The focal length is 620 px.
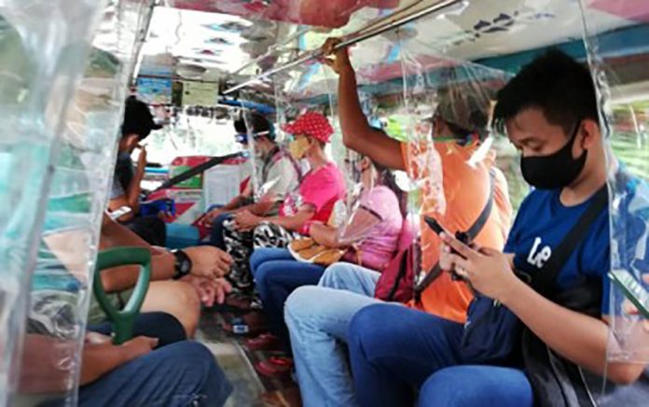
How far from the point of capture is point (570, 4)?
175 cm

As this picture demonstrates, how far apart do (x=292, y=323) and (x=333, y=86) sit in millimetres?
1430

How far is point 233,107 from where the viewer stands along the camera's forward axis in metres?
5.26

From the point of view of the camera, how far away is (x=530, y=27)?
1997mm

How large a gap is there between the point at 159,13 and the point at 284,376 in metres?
1.70

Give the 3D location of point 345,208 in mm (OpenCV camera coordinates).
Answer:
(104, 26, 3111)

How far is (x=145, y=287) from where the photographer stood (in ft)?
4.43

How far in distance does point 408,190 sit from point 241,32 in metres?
1.22

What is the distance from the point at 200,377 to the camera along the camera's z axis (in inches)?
49.4

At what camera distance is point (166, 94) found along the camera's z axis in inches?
194

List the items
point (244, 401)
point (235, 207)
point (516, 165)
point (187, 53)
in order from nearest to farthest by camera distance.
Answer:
1. point (516, 165)
2. point (244, 401)
3. point (187, 53)
4. point (235, 207)

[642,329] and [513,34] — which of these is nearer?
[642,329]

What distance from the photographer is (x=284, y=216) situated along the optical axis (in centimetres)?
353

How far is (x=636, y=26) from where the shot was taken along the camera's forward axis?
42.3 inches

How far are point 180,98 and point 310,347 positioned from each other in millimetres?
3289

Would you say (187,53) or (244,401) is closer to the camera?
(244,401)

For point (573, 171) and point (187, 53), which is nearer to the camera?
point (573, 171)

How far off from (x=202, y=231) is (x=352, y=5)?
9.89ft

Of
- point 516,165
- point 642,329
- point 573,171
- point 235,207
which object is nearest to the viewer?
point 642,329

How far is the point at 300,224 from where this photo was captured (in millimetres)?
3320

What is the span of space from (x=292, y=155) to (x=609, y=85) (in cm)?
279

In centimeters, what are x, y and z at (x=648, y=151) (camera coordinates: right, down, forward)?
(53, -8, 102)

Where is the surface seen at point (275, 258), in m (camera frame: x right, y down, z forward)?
(-0.25, 0.28, 3.25)
